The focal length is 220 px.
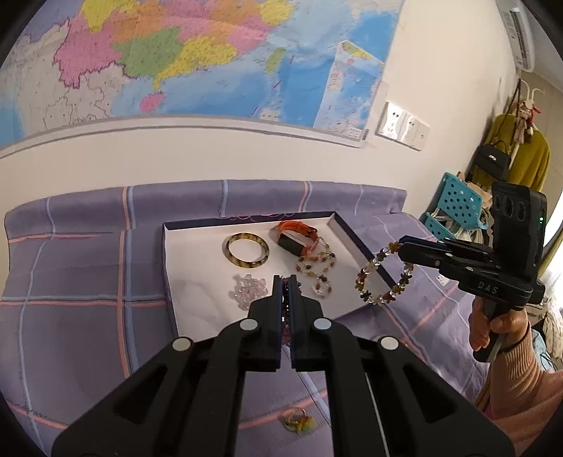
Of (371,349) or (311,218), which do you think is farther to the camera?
(311,218)

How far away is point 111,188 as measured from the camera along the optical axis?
262 mm

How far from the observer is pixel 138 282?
213mm

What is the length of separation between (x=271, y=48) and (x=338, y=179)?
1.062ft

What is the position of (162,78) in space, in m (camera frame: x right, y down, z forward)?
(-0.164, -0.203, 0.209)

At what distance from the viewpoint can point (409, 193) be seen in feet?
2.269

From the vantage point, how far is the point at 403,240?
0.189 m

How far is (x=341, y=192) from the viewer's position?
19.05 inches

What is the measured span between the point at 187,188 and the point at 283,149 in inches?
7.17

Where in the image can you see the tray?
[169, 266]

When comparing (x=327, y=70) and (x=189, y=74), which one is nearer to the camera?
(x=189, y=74)

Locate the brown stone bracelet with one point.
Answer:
(383, 277)

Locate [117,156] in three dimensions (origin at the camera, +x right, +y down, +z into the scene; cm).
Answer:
(-25.2, -10.8, 24.5)

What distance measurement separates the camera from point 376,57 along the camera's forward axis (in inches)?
11.94

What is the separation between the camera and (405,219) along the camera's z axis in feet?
1.737

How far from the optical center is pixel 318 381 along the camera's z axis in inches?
7.23

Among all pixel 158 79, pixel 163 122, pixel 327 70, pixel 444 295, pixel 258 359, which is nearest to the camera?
pixel 258 359

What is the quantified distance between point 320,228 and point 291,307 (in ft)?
1.026

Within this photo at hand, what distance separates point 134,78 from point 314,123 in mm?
313
